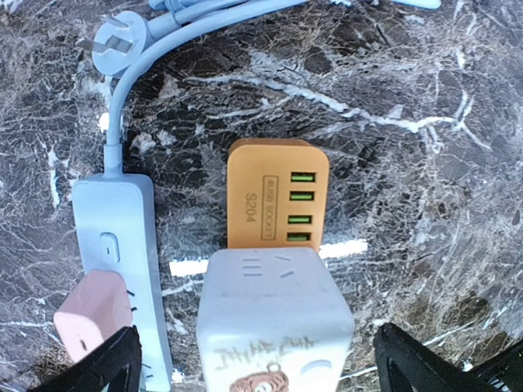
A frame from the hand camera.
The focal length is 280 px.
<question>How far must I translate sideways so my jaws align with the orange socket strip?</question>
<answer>In the left-right direction, the orange socket strip is displaced from the claw by 0.8 centimetres to the right.</answer>
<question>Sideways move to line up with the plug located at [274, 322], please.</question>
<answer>Seen from the wrist camera, the plug located at [274, 322] is offset from the fingertips by 0.4 centimetres to the right.</answer>
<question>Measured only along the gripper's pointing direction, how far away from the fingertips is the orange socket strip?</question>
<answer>The orange socket strip lies ahead of the gripper tips, along the gripper axis, by 6.1 centimetres.</answer>
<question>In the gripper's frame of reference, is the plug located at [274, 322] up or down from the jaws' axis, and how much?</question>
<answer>In the wrist view, the vertical jog that puts the tool tip in line with the plug located at [274, 322] is 1.5 centimetres up.</answer>
